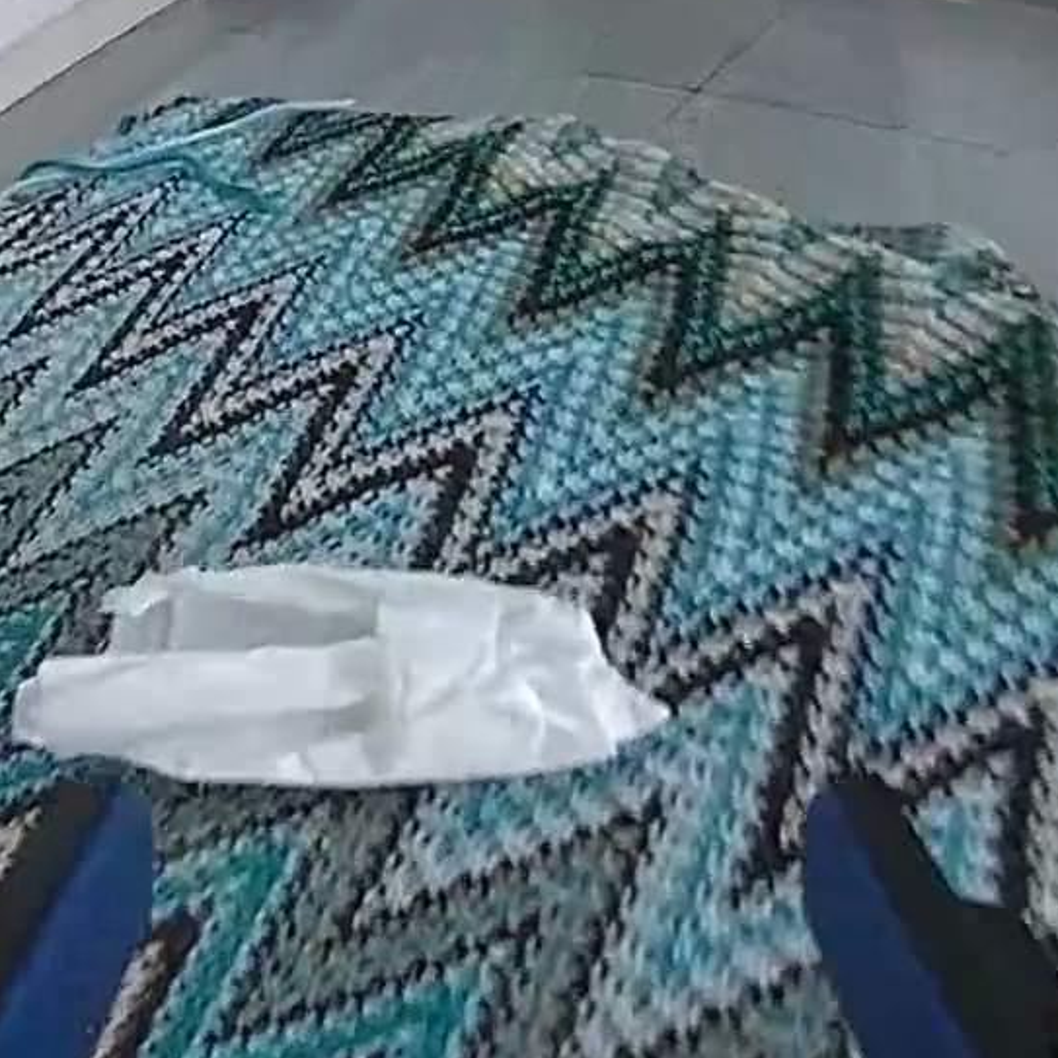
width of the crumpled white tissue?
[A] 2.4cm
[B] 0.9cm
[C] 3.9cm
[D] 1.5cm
C
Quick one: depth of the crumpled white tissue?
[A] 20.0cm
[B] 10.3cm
A
